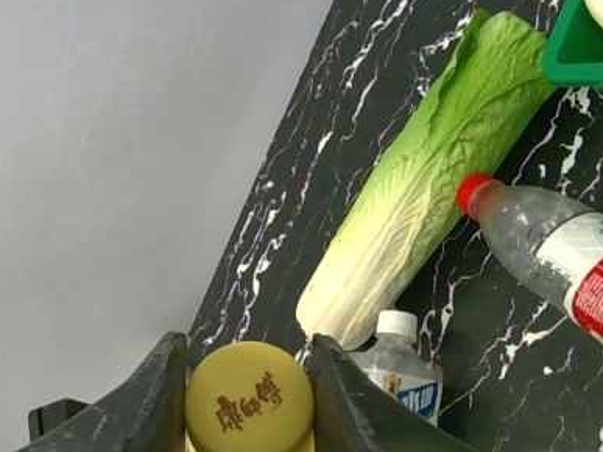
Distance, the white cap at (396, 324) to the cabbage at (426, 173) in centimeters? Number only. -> 11.6
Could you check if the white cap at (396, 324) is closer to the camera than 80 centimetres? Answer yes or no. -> yes
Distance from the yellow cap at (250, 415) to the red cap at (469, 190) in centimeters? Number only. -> 36.9
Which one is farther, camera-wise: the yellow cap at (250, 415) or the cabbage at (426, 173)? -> cabbage
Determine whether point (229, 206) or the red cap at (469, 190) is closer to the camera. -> red cap at (469, 190)
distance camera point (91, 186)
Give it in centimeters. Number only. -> 74.5
